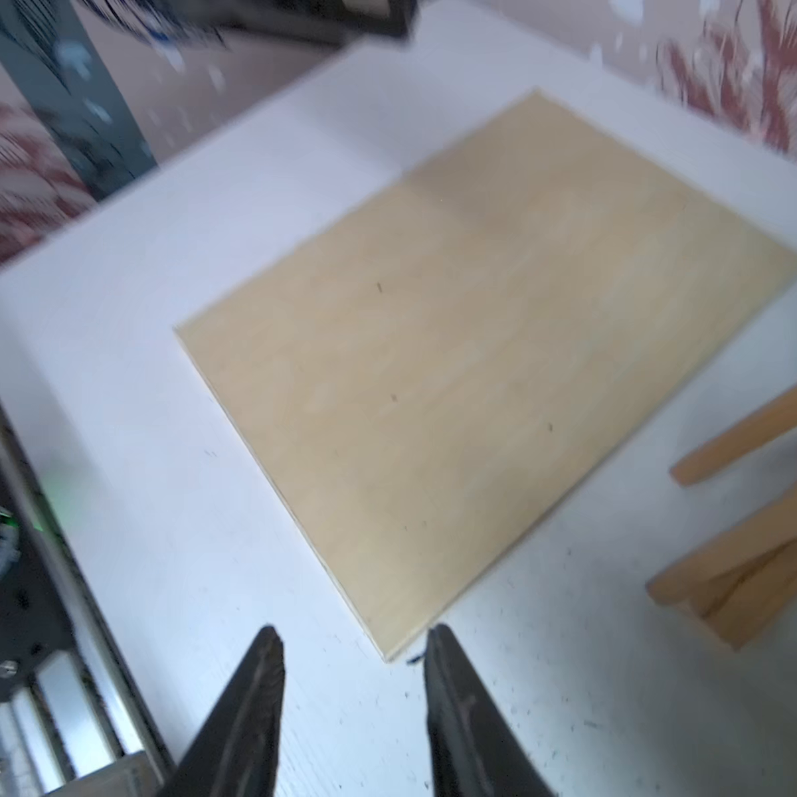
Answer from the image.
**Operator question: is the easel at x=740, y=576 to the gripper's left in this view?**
nope

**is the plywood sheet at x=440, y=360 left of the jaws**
nope

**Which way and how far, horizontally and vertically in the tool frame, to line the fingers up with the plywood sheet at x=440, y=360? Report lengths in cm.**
right by 6.6, down by 5.0

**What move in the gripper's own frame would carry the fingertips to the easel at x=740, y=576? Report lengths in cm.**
right by 21.1, down by 10.6, forward by 11.6

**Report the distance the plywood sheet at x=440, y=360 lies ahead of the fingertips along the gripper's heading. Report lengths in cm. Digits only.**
26.9

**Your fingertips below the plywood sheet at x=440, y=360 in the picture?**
yep

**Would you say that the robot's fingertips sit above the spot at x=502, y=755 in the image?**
yep

